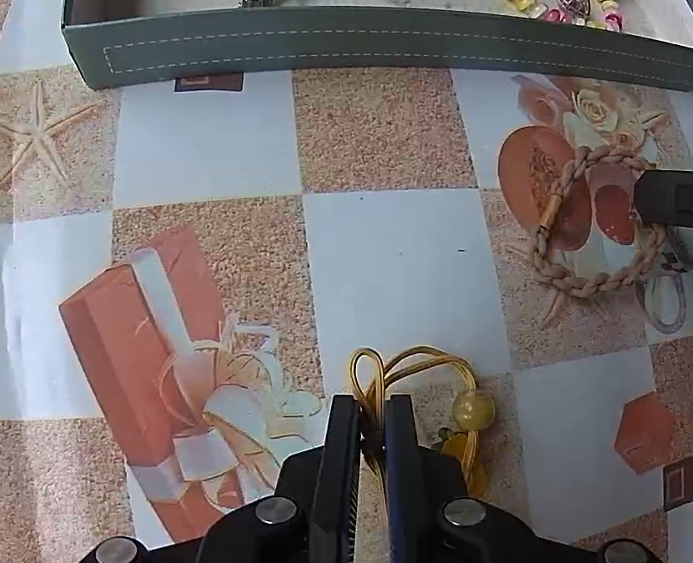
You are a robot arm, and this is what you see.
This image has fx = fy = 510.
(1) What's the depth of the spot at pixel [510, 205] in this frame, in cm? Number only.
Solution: 19.4
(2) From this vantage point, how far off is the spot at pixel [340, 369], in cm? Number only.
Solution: 16.9
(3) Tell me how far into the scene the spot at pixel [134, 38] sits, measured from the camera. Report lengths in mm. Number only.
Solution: 159
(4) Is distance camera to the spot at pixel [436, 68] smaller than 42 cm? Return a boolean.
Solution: True
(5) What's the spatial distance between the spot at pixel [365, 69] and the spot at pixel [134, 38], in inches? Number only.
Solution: 3.7
